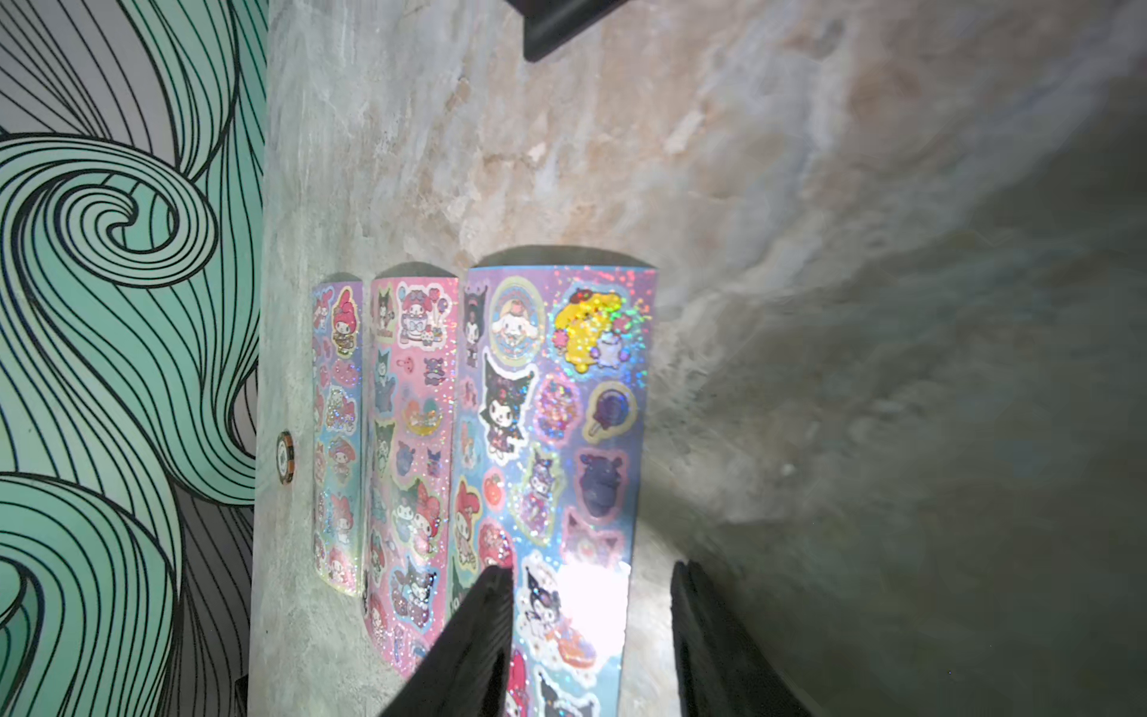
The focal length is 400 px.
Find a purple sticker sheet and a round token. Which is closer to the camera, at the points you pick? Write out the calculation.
Purple sticker sheet: pixel (336, 345), depth: about 22.4 cm
Round token: pixel (284, 452), depth: about 32.2 cm
Comparison: 22.4 < 32.2
Closer: purple sticker sheet
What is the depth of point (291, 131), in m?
0.297
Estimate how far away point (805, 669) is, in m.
0.079
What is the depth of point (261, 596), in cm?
38.4
